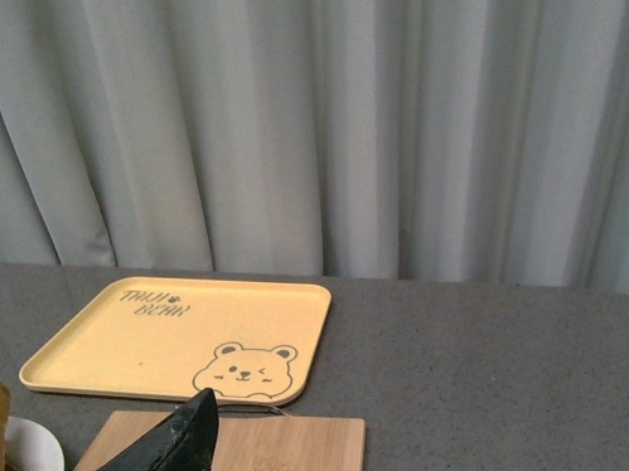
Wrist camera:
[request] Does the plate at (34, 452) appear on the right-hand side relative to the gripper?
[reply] No
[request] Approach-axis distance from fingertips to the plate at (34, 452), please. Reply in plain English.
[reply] Projected onto the approach axis, the distance from the fingertips to the plate at (34, 452) comes to 21.4 cm.
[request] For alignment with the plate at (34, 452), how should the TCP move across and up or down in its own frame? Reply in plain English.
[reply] To line the gripper up with the plate at (34, 452) in its own frame, it should move 29.1 cm left and 25.7 cm down.
